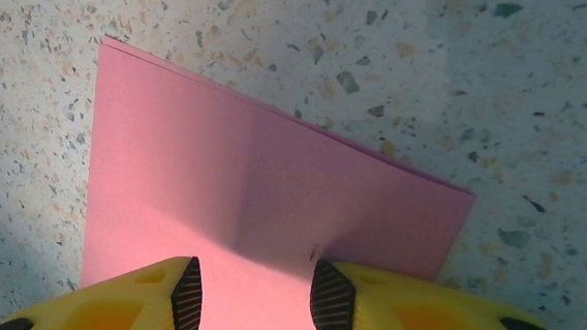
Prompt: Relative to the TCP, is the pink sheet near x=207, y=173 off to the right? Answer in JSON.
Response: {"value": false}

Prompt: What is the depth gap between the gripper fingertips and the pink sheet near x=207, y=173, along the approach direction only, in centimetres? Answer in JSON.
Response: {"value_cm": 1.7}

